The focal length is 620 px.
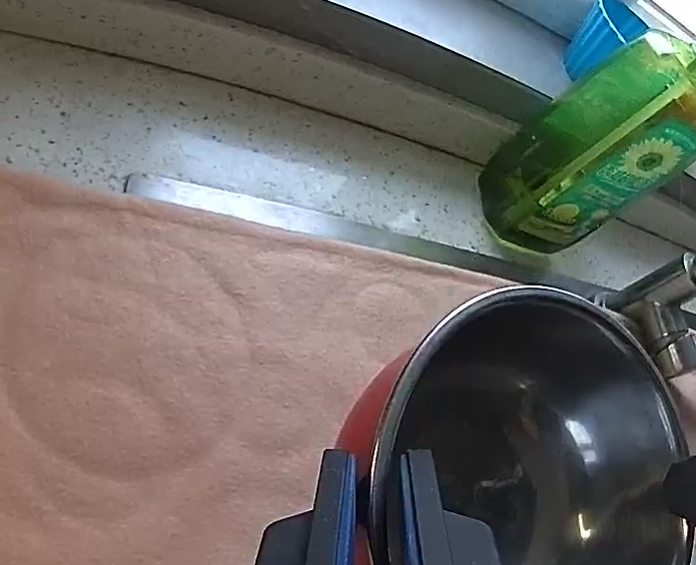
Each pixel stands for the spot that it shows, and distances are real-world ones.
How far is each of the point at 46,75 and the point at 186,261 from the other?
6.74 inches

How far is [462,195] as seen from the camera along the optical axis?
47.8cm

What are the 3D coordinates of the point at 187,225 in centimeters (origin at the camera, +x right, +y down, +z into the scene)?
(-8.3, -3.0, 30.9)

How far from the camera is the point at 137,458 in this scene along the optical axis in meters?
0.244

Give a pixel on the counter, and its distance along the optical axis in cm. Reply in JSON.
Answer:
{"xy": [71, 116], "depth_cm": 33.9}

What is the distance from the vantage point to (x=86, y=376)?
0.248 meters

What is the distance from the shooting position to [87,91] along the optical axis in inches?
13.87

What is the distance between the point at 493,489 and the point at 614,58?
0.328 metres

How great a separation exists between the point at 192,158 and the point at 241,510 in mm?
217

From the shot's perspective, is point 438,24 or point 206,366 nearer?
point 206,366

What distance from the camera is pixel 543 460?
171 millimetres

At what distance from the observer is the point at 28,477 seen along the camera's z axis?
217mm

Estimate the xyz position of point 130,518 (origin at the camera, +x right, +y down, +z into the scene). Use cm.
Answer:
(-9.1, 9.7, 23.0)

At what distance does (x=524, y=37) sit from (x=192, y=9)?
284 millimetres

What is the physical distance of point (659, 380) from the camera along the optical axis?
0.159m

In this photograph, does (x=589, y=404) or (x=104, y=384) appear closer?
(x=589, y=404)

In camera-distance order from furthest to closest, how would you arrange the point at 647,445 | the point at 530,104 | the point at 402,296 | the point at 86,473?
the point at 530,104, the point at 402,296, the point at 86,473, the point at 647,445

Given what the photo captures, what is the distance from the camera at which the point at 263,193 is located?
38.4 centimetres

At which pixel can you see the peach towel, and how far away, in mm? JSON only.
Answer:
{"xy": [71, 385], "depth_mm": 243}
